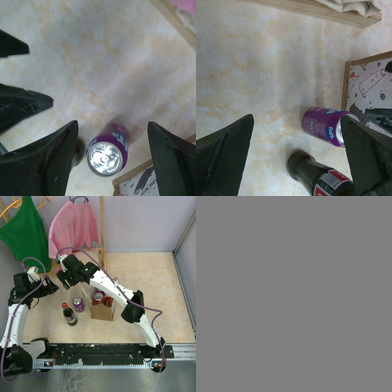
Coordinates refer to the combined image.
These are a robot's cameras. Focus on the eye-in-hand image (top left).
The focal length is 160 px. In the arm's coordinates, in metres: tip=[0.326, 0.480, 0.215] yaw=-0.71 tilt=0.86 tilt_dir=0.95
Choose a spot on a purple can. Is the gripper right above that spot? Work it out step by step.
Purple can: pixel (107, 153)
Going straight down, the gripper lands at: (122, 107)
Gap right in the image ≈ -0.017 m
Gap up in the image ≈ -0.061 m
Image right, in the arm's axes = (cos(yaw), sin(yaw)) = (cos(-0.71), sin(-0.71)) = (0.758, -0.652)
Image up, in the arm's axes = (-sin(yaw), cos(yaw)) = (0.652, 0.758)
Move = gap right · image right + gap up · image up = -0.017 · (0.758, -0.652) + (-0.061) · (0.652, 0.758) = (-0.053, -0.035) m
Goal = tip + move = (0.326, 0.480) + (-0.053, -0.035) = (0.273, 0.445) m
Distance to move = √((-0.053)² + (-0.035)²) = 0.064 m
Lined up (within 0.02 m)? 0.064 ≥ 0.02, so no
